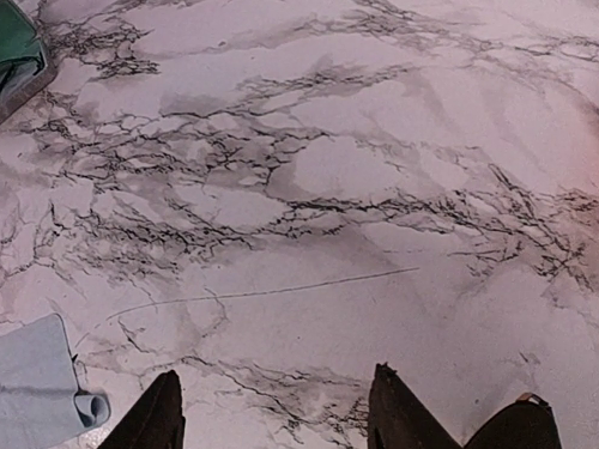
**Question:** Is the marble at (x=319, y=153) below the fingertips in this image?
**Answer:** No.

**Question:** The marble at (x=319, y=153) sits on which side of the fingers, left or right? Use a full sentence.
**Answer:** Relative to the gripper, the marble at (x=319, y=153) is on the right.

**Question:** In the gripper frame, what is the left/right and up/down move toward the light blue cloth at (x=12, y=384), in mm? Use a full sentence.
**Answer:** In the gripper frame, pointing the fingers straight at the light blue cloth at (x=12, y=384) calls for a shift of 180 mm to the left and 136 mm down.

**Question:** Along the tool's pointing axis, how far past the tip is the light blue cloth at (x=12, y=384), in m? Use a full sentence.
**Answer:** The axial distance from the jaws to the light blue cloth at (x=12, y=384) is 0.081 m.

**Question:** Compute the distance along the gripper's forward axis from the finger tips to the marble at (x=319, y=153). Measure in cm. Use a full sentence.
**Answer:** To be level with the marble at (x=319, y=153), the gripper must still advance 17.7 cm.

